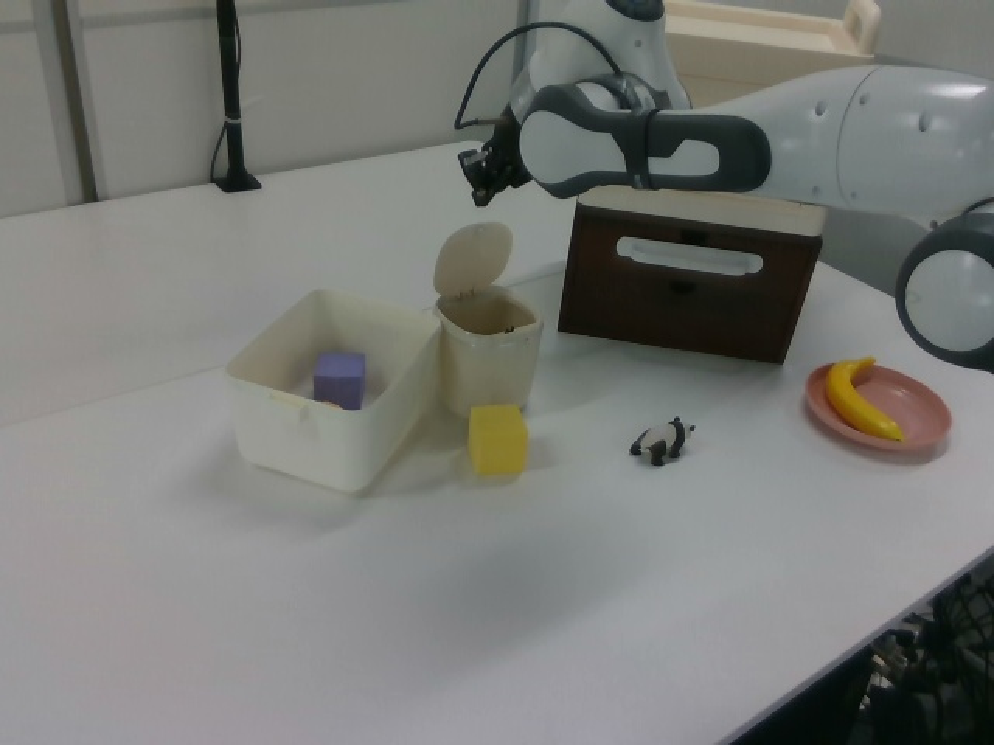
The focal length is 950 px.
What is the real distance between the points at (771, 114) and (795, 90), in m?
0.027
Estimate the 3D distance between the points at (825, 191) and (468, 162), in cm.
45.7
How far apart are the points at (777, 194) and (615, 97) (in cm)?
19.0
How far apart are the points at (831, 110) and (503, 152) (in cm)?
42.5
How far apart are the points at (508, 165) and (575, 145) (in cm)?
25.5
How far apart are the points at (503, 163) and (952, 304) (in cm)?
58.8
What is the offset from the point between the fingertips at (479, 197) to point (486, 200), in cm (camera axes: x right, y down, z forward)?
1.0, 0.6, -1.1
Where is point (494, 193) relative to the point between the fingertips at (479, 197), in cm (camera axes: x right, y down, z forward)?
1.9, -0.1, -2.5
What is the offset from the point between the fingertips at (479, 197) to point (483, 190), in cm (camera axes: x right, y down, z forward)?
0.6, -0.3, -3.4
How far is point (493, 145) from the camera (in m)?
1.059
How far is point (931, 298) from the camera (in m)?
0.615
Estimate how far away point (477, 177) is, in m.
1.096
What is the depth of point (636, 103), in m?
0.868
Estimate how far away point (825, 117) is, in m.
0.707
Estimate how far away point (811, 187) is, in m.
0.734
